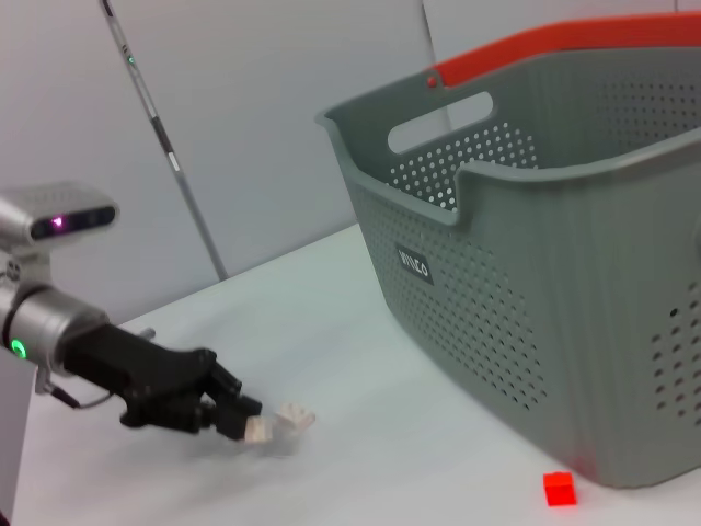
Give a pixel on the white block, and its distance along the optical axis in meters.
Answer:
(286, 420), 0.539 meters

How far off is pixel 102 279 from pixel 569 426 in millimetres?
628

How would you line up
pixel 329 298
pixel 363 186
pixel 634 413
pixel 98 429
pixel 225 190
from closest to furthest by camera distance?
1. pixel 634 413
2. pixel 363 186
3. pixel 98 429
4. pixel 329 298
5. pixel 225 190

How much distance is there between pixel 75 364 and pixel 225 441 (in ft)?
0.45

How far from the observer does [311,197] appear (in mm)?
879

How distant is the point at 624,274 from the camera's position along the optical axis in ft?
0.99

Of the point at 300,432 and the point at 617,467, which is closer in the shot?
the point at 617,467

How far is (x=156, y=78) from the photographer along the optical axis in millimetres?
764

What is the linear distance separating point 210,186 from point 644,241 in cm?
62.1

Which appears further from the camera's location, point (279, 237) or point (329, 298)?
point (279, 237)

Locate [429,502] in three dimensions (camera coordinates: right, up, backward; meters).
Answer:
(0.045, -0.147, -0.414)

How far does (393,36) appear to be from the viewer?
2.779 ft

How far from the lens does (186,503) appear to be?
19.07 inches

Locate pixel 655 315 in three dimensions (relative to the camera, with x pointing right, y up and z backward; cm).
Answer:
(14.0, -2.3, -31.5)

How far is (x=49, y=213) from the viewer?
1.505ft

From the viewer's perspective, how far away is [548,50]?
0.63 meters

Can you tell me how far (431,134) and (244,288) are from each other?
1.101 feet

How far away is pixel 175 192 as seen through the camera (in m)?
0.81
